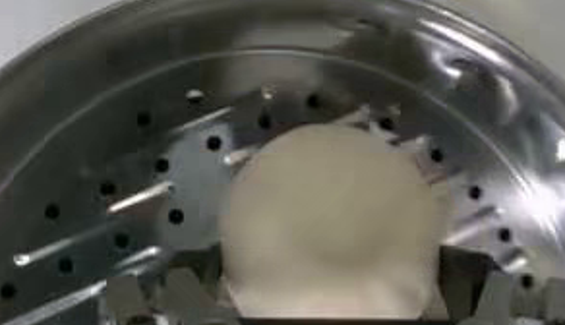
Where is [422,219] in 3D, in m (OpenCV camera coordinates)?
(0.050, 0.020, 0.229)

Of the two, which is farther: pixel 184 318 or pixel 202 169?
pixel 202 169

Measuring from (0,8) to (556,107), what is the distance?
360 mm

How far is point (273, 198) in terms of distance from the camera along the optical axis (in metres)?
0.23

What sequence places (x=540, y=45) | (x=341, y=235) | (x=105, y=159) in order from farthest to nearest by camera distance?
(x=540, y=45) → (x=105, y=159) → (x=341, y=235)

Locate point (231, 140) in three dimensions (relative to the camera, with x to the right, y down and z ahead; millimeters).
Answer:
(-22, -10, 285)

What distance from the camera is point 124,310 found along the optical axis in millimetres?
163

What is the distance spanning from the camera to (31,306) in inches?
10.60

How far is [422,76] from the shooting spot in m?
0.28

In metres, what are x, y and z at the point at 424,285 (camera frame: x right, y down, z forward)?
(0.050, 0.042, 0.226)

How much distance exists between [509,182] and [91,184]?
0.593ft

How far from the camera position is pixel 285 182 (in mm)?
236

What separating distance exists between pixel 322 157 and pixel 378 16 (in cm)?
7.0

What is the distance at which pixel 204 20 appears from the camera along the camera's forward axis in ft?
0.90

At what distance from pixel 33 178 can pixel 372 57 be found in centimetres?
15.3

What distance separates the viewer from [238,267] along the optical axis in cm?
23.3

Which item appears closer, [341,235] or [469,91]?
[341,235]

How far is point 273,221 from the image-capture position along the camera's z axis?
0.23 meters

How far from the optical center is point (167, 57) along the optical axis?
0.28 m

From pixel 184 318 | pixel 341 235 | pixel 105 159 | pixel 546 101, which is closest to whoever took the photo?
pixel 184 318

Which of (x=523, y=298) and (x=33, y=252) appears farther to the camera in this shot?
(x=33, y=252)

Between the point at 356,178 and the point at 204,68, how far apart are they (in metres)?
0.09

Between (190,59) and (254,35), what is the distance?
0.03 m
